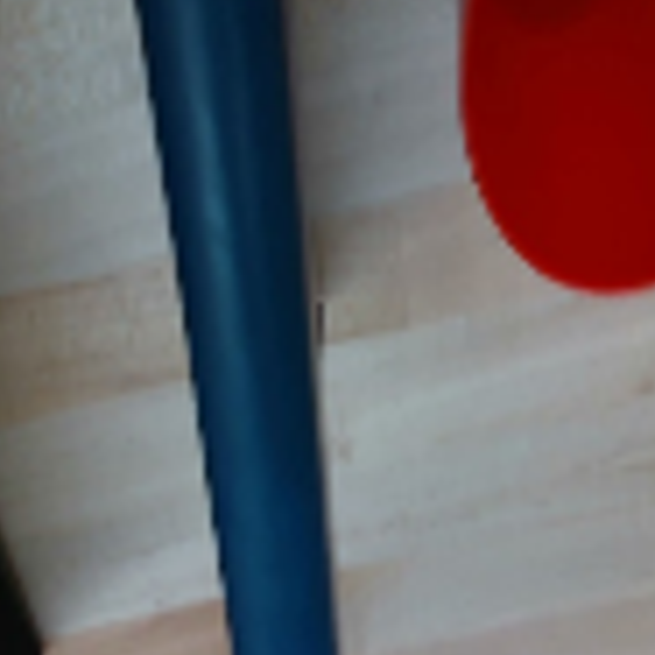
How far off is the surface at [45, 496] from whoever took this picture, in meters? 0.307 m or so.
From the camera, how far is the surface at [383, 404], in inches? Around 12.1 in.
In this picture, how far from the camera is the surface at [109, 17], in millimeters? The surface at [109, 17] sits about 246 mm away.
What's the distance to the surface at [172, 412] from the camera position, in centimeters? 29.6 cm.
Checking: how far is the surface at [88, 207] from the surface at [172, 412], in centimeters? Just about 6.0 cm.
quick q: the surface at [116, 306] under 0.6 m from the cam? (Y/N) Y
